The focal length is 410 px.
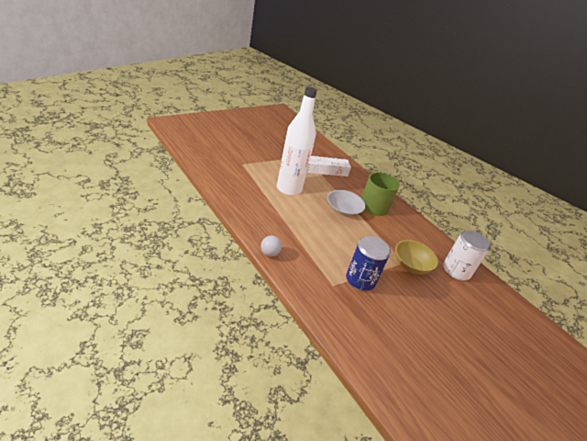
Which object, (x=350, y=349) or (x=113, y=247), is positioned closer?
(x=350, y=349)

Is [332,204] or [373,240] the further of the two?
[332,204]

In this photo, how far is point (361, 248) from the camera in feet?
2.935

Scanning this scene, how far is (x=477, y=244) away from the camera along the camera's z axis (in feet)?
3.232

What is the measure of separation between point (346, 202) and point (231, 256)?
2.995ft

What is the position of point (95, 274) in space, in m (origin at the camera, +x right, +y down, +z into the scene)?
(-0.833, 0.226, 1.740)

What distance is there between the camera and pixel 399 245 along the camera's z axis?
1.057 m

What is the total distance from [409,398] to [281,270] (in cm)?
37.4

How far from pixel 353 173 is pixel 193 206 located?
112.2 cm

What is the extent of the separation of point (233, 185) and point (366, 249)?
462 millimetres

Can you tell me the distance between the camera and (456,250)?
101.5 cm

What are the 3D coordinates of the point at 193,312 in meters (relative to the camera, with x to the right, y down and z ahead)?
(-0.409, 0.376, 1.683)

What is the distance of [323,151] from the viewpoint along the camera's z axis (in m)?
1.429

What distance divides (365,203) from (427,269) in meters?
0.266

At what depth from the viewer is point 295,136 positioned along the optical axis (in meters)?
1.077

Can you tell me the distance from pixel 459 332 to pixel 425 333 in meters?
0.087

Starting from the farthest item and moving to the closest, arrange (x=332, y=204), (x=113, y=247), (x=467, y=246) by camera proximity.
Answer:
(x=113, y=247) > (x=332, y=204) > (x=467, y=246)

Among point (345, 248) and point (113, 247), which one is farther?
point (113, 247)

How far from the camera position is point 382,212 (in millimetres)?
1187

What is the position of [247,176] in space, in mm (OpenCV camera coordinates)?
(-137, -129, 1220)

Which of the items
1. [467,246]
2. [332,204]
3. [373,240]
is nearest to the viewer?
[373,240]

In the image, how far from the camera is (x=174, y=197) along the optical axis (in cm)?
222.6

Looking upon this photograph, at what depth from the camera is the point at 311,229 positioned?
1087 mm
